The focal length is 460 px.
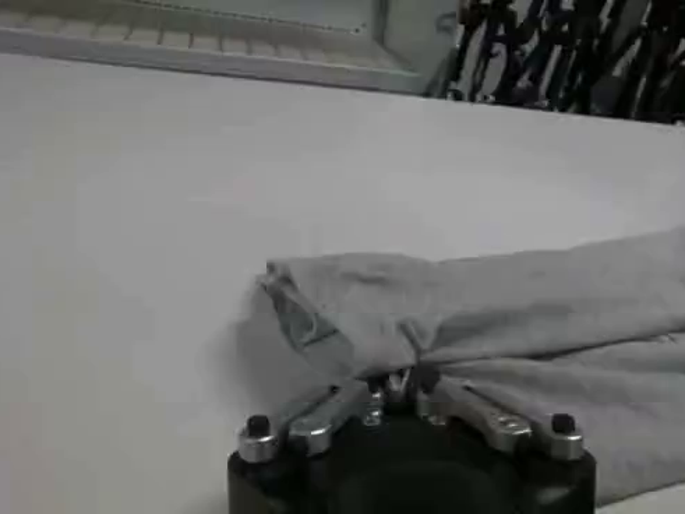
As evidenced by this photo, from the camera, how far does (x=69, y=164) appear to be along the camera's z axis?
331 mm

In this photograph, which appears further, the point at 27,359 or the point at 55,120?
the point at 55,120

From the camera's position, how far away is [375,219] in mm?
326

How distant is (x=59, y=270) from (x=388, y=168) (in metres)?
0.253

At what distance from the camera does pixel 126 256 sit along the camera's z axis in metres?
0.262

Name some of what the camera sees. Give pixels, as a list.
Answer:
- cloth (548, 335)

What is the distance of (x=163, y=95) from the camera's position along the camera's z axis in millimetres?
450

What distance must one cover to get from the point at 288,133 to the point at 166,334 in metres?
0.252

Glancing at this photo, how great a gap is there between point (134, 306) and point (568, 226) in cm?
31.8

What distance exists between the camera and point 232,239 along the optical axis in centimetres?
28.7

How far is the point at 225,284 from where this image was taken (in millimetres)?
255

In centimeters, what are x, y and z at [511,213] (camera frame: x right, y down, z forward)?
(13.7, -3.6, 36.6)

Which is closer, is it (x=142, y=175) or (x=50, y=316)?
(x=50, y=316)

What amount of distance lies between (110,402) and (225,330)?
0.191ft

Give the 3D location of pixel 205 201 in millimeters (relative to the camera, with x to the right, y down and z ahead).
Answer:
(-92, -37, 316)

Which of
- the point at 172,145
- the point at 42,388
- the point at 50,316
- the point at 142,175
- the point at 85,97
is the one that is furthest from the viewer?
the point at 85,97

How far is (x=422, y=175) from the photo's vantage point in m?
0.395

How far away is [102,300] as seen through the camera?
23.4 centimetres
